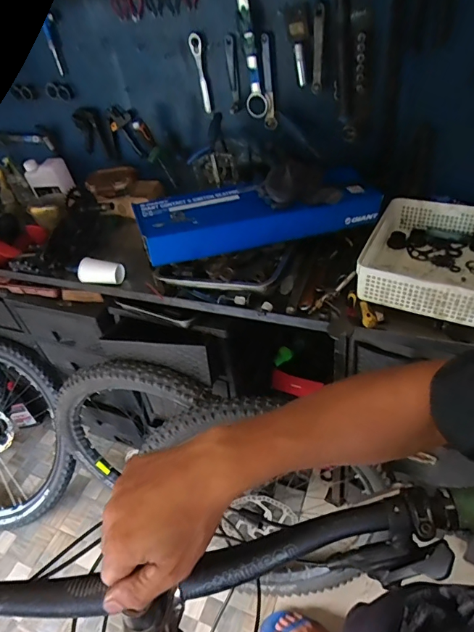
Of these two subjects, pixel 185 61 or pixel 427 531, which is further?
pixel 185 61

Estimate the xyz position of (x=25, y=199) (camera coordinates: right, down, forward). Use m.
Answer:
(-0.726, -0.399, 1.435)

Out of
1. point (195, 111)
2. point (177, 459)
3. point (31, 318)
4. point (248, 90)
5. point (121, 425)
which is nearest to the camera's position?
point (177, 459)

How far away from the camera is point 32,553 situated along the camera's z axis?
1438mm

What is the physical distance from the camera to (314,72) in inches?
35.36

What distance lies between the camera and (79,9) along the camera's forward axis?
3.271ft

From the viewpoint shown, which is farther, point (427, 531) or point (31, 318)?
point (31, 318)

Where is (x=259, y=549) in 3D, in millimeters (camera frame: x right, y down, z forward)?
(20, 208, 373)

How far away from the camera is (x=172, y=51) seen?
1.00 meters

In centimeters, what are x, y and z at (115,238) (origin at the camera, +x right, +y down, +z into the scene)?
(-35.5, -22.6, 122.6)

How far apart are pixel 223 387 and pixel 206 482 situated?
2.789 ft

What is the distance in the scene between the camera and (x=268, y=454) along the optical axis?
337mm

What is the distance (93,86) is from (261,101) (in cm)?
47.4

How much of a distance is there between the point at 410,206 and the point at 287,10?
495 mm

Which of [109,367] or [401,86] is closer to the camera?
[401,86]

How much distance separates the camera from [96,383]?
1094 millimetres

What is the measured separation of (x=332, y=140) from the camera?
3.369 ft

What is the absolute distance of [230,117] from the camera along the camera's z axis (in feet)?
3.44

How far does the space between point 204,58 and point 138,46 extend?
17.2 cm

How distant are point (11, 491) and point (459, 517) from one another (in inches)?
62.22

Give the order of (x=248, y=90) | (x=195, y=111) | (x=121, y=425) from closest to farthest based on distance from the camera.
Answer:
(x=248, y=90), (x=195, y=111), (x=121, y=425)

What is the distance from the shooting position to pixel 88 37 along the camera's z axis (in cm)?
103.6

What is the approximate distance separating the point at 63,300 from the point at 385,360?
883 millimetres
